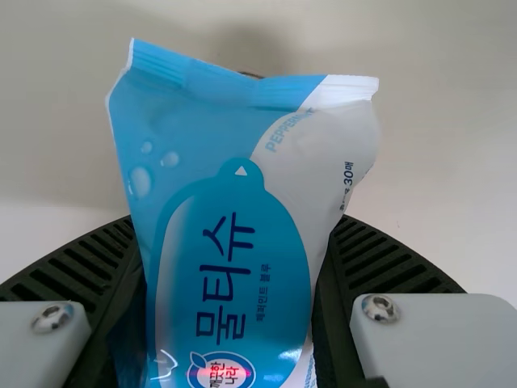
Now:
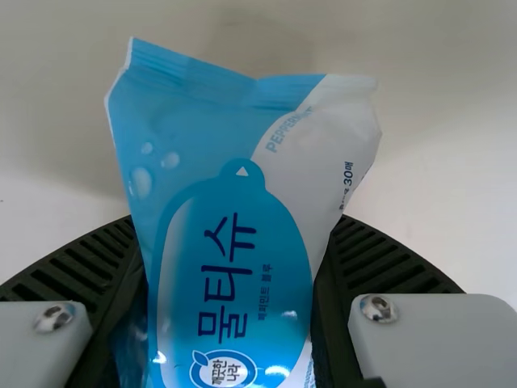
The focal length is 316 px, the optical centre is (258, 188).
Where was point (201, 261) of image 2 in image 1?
moved
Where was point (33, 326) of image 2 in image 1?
on the gripper
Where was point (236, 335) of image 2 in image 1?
moved
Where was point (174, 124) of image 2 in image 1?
moved
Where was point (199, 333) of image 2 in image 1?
moved
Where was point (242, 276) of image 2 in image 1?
moved
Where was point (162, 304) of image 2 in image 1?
moved
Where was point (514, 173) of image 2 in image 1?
out of view
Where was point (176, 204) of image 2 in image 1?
moved
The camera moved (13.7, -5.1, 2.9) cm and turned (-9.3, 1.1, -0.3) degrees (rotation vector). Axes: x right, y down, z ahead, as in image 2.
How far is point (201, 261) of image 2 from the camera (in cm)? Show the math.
In image 1: it moved, so can't triangulate
Depth by eye ≈ 8.6 cm
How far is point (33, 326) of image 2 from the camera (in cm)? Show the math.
In image 1: it moves with the camera, so can't triangulate
Depth by eye ≈ 6.1 cm
